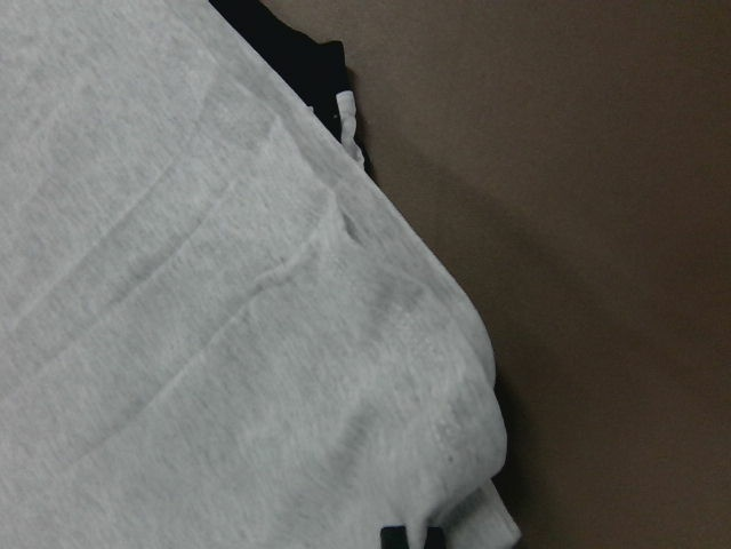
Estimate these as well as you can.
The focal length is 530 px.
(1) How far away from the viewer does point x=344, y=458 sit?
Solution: 18.3 cm.
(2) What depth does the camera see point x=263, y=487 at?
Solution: 19.7 cm.
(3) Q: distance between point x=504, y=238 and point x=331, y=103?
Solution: 8.4 cm.
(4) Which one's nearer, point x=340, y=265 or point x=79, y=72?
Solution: Point x=340, y=265.
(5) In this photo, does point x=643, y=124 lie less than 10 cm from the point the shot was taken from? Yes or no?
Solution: No.
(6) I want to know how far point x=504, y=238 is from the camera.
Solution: 19.5 cm.
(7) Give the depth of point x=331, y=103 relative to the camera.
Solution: 20.4 cm.
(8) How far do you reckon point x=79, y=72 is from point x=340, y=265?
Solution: 15.0 cm.
